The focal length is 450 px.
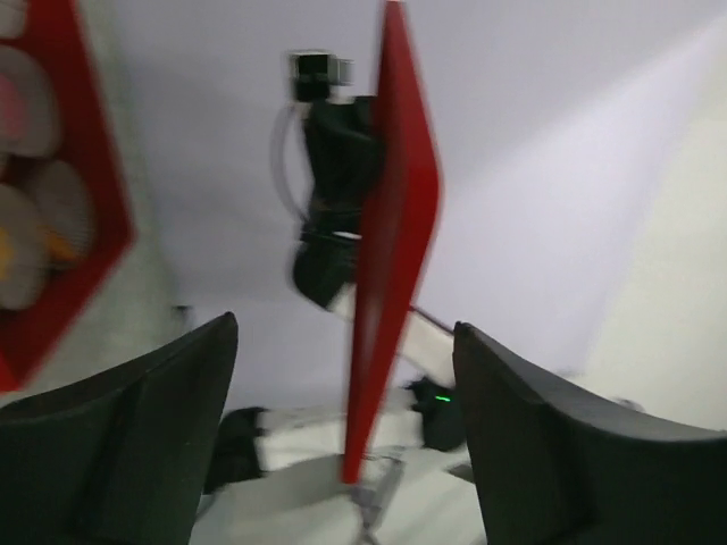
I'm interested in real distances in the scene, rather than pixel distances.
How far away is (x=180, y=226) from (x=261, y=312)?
0.205 meters

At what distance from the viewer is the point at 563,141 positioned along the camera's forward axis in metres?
0.731

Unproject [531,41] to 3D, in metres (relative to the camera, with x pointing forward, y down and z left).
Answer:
(0.642, -0.341, -0.247)

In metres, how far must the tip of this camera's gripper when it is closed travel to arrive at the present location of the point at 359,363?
0.082

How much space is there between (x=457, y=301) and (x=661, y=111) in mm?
470

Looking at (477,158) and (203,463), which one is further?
(477,158)

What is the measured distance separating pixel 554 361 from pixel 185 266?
0.806m

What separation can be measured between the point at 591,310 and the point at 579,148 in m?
0.374

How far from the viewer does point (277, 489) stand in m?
0.923

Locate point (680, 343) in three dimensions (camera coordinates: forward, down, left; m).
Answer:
(1.055, 0.164, -0.765)

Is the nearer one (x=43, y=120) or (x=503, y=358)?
(x=503, y=358)

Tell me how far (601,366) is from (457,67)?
78.3 centimetres

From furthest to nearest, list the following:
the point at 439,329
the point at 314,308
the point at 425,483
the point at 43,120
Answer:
the point at 425,483 → the point at 314,308 → the point at 439,329 → the point at 43,120

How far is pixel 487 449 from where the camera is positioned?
0.106 meters

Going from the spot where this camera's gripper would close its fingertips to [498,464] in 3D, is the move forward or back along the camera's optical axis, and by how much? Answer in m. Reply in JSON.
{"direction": "back", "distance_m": 0.050}

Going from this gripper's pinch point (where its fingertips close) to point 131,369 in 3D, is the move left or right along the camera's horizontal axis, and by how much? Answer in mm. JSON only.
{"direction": "left", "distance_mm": 44}

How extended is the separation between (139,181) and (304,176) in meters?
0.237

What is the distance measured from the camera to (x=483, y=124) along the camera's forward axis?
0.695m

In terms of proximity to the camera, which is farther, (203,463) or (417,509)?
(417,509)

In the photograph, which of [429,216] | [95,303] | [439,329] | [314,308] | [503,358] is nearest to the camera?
[503,358]

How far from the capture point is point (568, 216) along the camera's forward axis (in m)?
0.810

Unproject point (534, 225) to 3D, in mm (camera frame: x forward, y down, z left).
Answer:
(808, -91, -314)

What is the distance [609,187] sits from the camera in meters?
0.793

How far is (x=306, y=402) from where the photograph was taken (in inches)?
35.72

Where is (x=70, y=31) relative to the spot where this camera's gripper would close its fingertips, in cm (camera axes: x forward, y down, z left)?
(16.2, -19.0, 20.0)

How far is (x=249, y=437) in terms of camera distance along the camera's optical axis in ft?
1.727

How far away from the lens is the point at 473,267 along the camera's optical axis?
0.832 meters
